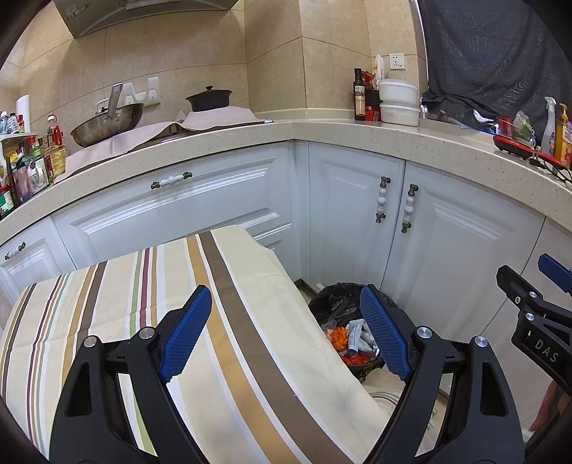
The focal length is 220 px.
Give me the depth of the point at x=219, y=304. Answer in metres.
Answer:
Roughly 0.304 metres from the viewpoint.
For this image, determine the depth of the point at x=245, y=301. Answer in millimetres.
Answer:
It's roughly 309 millimetres from the lens.
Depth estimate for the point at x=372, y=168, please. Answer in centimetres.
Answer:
The depth is 50.0 centimetres.
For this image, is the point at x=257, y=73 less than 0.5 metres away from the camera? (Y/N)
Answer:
N
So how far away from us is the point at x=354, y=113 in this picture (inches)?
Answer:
About 34.5 inches from the camera.
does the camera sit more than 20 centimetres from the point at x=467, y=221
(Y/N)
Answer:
Y
